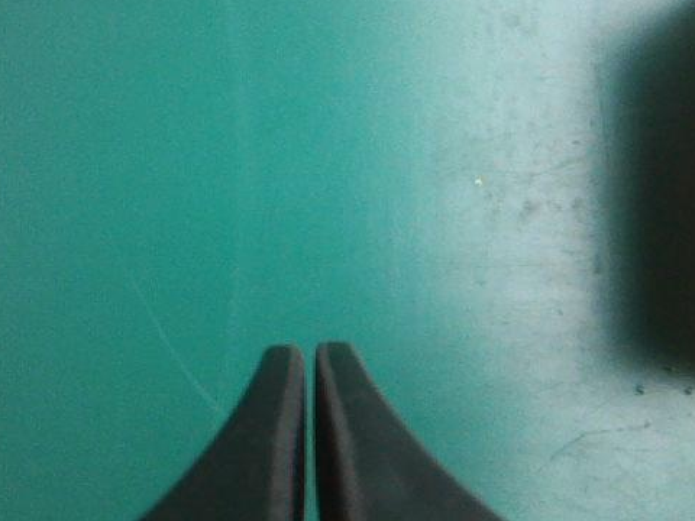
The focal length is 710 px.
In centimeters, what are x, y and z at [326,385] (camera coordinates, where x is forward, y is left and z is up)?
(10.1, 0.3, -1.7)

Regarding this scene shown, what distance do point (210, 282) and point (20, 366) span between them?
87mm

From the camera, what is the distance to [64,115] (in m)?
0.302

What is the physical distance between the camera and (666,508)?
0.268m

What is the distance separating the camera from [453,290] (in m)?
0.282

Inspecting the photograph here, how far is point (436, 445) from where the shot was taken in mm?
277

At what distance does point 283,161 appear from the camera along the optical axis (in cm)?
29.0

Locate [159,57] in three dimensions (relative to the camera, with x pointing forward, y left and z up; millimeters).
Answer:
(299, 81, 88)

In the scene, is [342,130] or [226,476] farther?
[342,130]

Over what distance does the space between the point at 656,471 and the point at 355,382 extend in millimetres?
206

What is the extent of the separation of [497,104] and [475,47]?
2.5cm

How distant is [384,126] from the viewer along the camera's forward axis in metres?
0.287

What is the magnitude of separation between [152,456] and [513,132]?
191mm

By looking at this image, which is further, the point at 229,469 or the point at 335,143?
the point at 335,143

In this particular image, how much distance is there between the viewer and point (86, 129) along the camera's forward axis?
0.300 metres

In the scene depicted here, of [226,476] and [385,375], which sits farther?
[385,375]

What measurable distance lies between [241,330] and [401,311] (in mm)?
64

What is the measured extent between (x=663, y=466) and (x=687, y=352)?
41 mm

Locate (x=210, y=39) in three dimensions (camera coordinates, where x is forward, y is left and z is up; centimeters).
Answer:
(29.8, 5.8, 9.4)

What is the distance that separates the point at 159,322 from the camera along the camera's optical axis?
29.0 centimetres

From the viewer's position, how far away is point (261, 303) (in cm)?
28.6
